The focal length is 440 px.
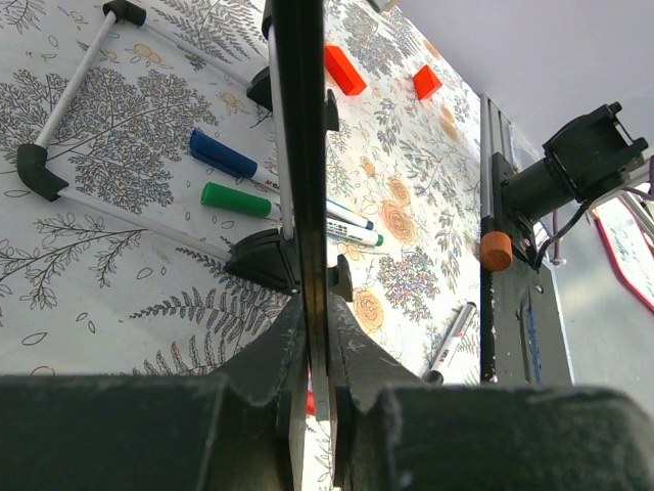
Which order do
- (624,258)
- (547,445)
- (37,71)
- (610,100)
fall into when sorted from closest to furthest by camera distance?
(547,445), (37,71), (610,100), (624,258)

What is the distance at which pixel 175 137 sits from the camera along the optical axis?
25.0 cm

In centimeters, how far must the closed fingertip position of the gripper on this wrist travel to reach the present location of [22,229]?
12.3

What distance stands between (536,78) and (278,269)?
0.728 metres

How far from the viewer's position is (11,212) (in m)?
0.172

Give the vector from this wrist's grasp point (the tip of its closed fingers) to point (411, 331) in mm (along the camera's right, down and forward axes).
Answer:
(62, 40, 157)

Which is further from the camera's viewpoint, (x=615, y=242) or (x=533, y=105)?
(x=615, y=242)

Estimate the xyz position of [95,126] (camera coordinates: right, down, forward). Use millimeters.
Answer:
(-116, -60, 218)

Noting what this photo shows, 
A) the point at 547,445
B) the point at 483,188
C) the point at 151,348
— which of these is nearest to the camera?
the point at 547,445

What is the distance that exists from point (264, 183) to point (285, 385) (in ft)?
0.709

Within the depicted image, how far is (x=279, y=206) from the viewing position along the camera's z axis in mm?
280

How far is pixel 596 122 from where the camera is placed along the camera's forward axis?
469 mm

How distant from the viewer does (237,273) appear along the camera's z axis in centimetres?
22.7

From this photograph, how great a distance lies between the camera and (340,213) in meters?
0.304

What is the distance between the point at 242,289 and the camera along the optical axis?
228mm

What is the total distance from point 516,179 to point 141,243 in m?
0.479

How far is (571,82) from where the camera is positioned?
2.471ft

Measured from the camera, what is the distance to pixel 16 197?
17.6cm

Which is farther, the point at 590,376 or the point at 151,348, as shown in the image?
the point at 590,376

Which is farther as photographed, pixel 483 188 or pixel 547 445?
pixel 483 188

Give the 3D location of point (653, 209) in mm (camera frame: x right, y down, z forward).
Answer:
(970, -107, 1301)

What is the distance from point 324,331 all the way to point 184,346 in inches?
4.17

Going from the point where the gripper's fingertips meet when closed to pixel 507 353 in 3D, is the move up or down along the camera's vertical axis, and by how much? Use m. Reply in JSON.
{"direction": "down", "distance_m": 0.073}

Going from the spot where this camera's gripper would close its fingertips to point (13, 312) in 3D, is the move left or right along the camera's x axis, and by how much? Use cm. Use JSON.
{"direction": "left", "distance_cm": 11.0}

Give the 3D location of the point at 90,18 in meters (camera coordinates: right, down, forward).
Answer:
(-0.137, -0.131, 0.252)

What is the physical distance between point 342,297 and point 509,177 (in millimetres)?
447

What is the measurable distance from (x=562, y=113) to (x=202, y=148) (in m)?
0.750
